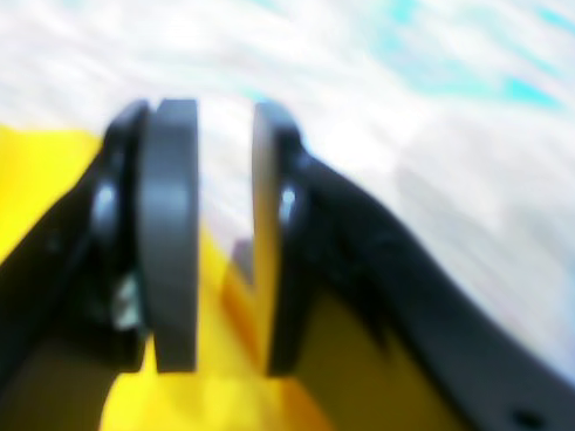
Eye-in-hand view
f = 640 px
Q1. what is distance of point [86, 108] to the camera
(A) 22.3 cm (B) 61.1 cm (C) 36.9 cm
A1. (A)

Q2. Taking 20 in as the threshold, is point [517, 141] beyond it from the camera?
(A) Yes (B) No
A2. (B)

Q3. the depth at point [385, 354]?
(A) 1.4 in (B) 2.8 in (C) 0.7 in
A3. (B)

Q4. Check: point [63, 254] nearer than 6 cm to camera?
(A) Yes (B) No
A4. (B)

